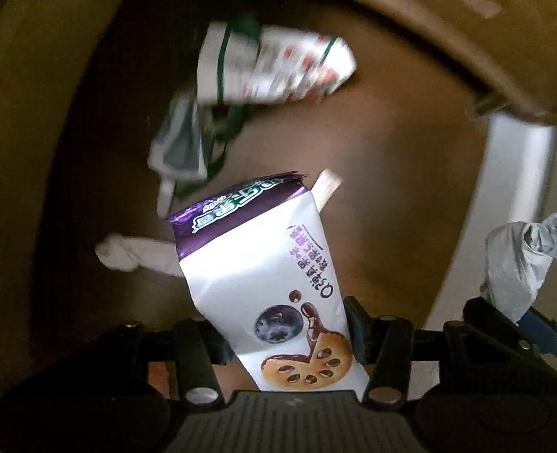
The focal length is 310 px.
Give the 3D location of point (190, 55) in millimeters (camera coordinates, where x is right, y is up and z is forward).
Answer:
(-110, 209, 334)

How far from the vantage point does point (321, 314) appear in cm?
10.8

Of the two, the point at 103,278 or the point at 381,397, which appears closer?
the point at 381,397

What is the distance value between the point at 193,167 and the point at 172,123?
60mm

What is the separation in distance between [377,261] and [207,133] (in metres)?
0.292

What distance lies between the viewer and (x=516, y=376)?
0.175 ft

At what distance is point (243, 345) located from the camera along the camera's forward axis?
107mm

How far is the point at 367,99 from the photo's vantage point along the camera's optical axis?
38.1 centimetres

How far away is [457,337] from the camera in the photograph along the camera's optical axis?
7.8cm

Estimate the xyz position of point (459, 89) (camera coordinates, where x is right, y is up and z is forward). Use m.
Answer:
(0.282, 0.218, 0.403)

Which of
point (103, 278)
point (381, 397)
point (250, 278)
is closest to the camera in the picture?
point (381, 397)

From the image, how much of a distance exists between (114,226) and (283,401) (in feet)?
1.268

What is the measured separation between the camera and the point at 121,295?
401 mm

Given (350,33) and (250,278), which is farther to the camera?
(350,33)

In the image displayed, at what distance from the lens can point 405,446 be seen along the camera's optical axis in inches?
1.69

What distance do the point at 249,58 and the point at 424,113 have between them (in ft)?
0.855

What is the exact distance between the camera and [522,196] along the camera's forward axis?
34.7 cm

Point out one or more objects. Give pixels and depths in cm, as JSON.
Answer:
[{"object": "white tissue wad", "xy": [130, 255], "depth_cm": 38.7}, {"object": "tan stick wrapper", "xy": [327, 187], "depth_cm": 40.2}, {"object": "red-and-white printed wrapper", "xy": [280, 67], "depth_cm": 32.2}, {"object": "green-and-white plastic bag", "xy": [184, 147], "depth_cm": 35.5}, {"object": "snack packet", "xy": [280, 284], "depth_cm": 10.3}]
